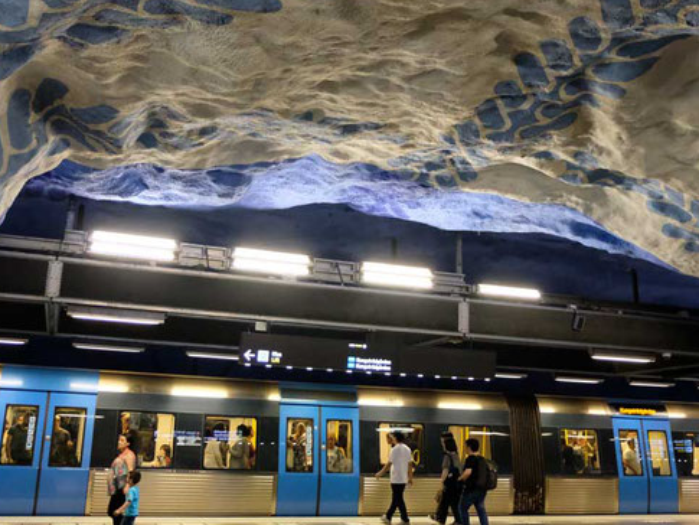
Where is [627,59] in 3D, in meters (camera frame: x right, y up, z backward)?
(1.87, 1.36, -4.76)

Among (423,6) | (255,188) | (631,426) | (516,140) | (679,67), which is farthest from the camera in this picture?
(631,426)

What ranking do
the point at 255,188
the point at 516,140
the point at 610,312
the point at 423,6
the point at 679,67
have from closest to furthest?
the point at 423,6 < the point at 679,67 < the point at 516,140 < the point at 255,188 < the point at 610,312

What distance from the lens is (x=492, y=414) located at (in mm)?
13870

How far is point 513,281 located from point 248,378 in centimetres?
504

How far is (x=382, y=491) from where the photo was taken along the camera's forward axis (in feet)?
42.2

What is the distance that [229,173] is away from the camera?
7291 millimetres

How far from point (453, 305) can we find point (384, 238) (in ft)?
4.95

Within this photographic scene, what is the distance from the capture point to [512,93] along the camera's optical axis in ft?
17.2

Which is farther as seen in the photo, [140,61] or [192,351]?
[192,351]

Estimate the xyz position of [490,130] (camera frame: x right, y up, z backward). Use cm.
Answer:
(115, 107, -582)

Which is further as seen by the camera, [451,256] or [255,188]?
[451,256]

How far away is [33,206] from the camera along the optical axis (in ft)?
31.3

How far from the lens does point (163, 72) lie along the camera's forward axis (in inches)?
188

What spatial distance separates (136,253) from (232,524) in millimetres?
4204

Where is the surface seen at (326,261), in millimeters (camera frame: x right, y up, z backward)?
(-314, 18, -10091)

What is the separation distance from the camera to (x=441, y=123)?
5.79 meters

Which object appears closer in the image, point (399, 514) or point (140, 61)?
point (140, 61)

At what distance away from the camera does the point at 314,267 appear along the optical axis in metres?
10.1

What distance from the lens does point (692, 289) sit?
12588 mm

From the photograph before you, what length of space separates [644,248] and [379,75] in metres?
4.19

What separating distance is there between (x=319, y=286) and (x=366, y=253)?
5.33ft

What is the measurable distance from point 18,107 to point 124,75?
2.44ft
